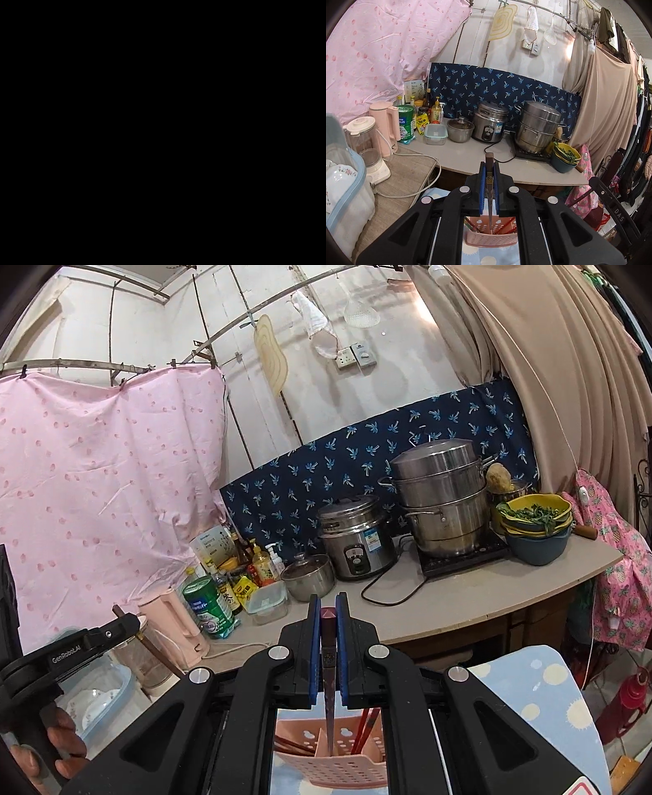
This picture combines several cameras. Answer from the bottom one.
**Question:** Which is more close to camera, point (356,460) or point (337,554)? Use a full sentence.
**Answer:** Of point (356,460) and point (337,554), the camera is closer to point (337,554).

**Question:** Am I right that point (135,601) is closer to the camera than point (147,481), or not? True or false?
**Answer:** true

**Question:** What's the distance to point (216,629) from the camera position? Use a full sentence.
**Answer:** The distance between the lens and point (216,629) is 788 mm.

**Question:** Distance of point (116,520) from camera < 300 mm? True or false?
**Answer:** false

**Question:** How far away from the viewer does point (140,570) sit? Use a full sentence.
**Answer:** Along the camera's viewing axis, point (140,570) is 697 mm out.

